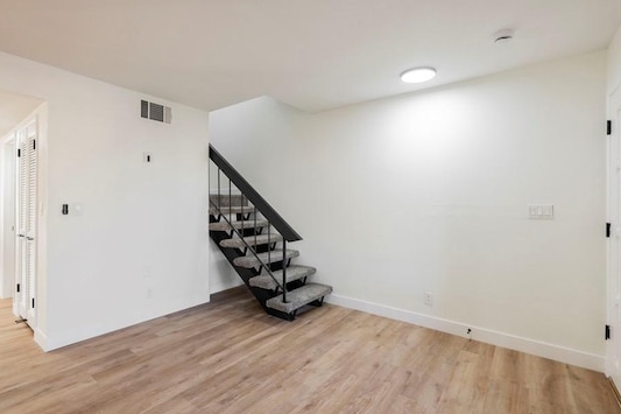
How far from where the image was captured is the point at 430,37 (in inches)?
83.1

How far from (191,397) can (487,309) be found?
8.51 feet

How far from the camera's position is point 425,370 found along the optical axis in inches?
93.3

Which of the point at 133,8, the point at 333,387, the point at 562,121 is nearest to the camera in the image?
the point at 133,8

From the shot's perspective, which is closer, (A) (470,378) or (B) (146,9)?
(B) (146,9)

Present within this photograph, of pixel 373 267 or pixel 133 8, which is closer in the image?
pixel 133 8

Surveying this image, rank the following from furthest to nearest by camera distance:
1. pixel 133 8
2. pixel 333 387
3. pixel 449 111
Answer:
1. pixel 449 111
2. pixel 333 387
3. pixel 133 8

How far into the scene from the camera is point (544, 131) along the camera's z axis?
8.46 feet

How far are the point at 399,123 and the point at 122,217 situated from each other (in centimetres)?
306

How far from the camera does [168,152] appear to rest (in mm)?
3295

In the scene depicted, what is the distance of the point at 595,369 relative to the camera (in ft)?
7.95

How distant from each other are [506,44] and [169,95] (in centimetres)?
308

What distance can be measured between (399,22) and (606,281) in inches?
96.2

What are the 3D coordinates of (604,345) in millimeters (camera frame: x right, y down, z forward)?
(2205, 1046, 2409)

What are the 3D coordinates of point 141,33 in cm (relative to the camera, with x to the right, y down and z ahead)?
(-116, -119, 193)

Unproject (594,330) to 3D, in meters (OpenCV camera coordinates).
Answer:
(2.17, 0.95, 2.44)

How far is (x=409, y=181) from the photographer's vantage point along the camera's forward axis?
323 centimetres

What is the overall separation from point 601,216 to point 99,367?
4.03 metres

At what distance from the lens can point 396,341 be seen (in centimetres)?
285

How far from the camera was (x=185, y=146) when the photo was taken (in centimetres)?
348

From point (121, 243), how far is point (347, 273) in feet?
8.35

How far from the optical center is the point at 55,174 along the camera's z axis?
2.43 metres

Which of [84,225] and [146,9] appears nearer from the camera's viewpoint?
[146,9]
